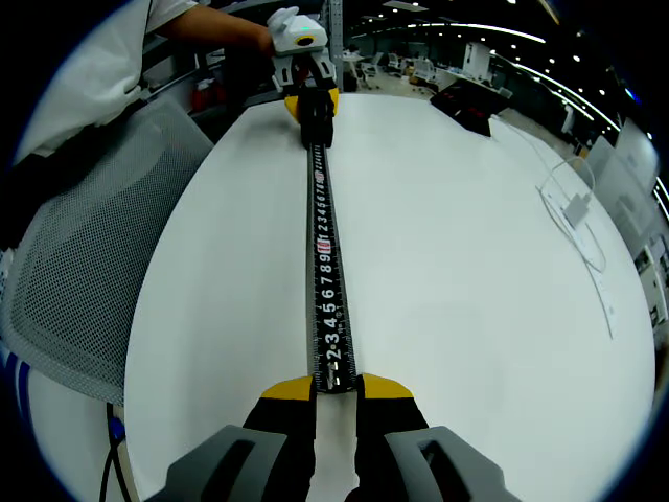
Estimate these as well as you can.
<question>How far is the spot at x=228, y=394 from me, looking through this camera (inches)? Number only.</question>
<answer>4.7</answer>
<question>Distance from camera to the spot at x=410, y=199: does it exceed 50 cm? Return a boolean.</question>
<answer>false</answer>
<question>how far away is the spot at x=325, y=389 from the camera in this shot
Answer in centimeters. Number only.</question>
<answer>10.6</answer>
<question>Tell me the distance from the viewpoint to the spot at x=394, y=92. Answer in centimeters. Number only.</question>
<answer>267.4</answer>
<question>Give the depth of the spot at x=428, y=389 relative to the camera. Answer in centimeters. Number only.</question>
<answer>12.2</answer>
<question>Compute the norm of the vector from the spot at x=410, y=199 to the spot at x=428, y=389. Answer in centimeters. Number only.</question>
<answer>18.1</answer>
